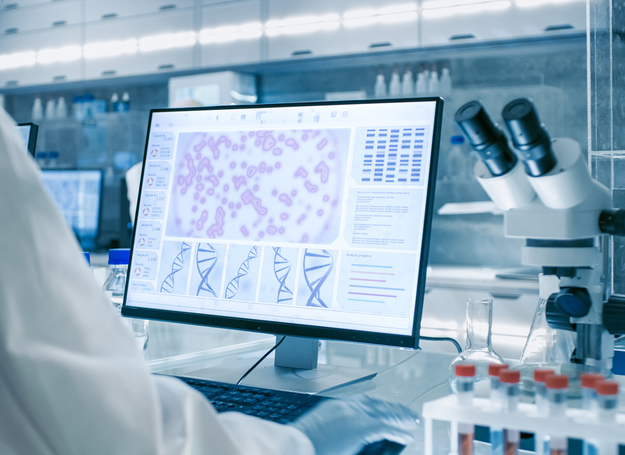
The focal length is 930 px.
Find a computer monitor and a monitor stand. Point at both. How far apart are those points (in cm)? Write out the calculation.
Computer monitor: at (289, 218), depth ≈ 157.3 cm
Monitor stand: at (288, 370), depth ≈ 164.3 cm
Difference across the image ≈ 26.8 cm
Depth difference = 164.3 - 157.3 = 7.0 cm
Total distance = sqrt(difference across the image^2 + depth difference^2) = sqrt(26.8^2 + 7.0^2) = 27.7 cm
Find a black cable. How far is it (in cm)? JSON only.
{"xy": [260, 361], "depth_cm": 164.6}
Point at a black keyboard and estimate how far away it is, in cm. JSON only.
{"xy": [255, 400], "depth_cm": 142.8}
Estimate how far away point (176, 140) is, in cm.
170.0
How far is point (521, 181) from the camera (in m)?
1.42
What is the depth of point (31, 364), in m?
1.06
